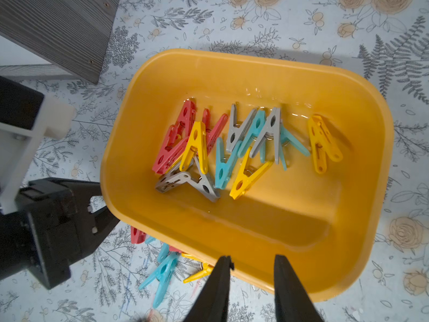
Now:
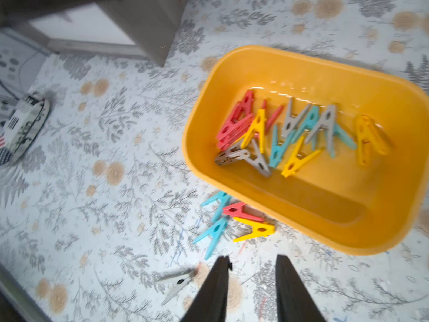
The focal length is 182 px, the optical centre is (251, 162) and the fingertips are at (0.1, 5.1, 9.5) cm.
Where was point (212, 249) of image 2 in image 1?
[162, 293]
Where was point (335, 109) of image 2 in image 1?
[280, 113]
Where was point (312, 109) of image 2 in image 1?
[258, 114]
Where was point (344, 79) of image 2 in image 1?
[285, 77]
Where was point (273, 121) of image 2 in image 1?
[217, 133]
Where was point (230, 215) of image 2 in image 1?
[179, 250]
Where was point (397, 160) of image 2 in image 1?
[354, 163]
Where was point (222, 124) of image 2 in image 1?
[161, 143]
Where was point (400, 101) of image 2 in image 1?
[348, 95]
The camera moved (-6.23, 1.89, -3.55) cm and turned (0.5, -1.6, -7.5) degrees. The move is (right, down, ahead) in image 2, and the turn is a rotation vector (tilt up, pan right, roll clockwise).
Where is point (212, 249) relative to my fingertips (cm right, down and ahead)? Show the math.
In image 1: (162, 293)
Lens distortion: small
Corrected for the turn = (162, 293) rotated by (-0.5, 1.6, 7.5) degrees = (151, 281)
Disparity in x = 151 - 212 = -61 px
Pixels from centre = 151 - 251 = -100 px
Depth = (focal length * move right - pixels from centre * move ahead) / disparity = (182 * (-6.23) - (-100) * (-3.55)) / (-61) = (-1133.86 - 355) / (-61) = -1488.86 / (-61) = 24.4 cm
Right of the camera ~ -5.2 cm
Down from the camera ~ 10.9 cm
Offset = (right, down, depth) - fingertips = (-5.2, 10.9, 24.4) - (0.1, 5.1, 9.5) = (-5.3, 5.8, 14.9) cm
Between the fingers? no
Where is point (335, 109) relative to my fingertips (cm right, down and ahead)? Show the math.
In image 1: (280, 113)
Lens distortion: small
Corrected for the turn = (280, 113) rotated by (-0.5, 1.6, 7.5) degrees = (291, 119)
Disparity in x = 291 - 335 = -44 px
Pixels from centre = 291 - 251 = 40 px
Depth = (focal length * move right - pixels from centre * move ahead) / disparity = (182 * (-6.23) - 40 * (-3.55)) / (-44) = (-1133.86 - (-142)) / (-44) = -991.86 / (-44) = 22.5 cm
Right of the camera ~ 10.4 cm
Down from the camera ~ -6.0 cm
Offset = (right, down, depth) - fingertips = (10.4, -6.0, 22.5) - (0.1, 5.1, 9.5) = (10.3, -11.1, 13.0) cm
Between the fingers? no
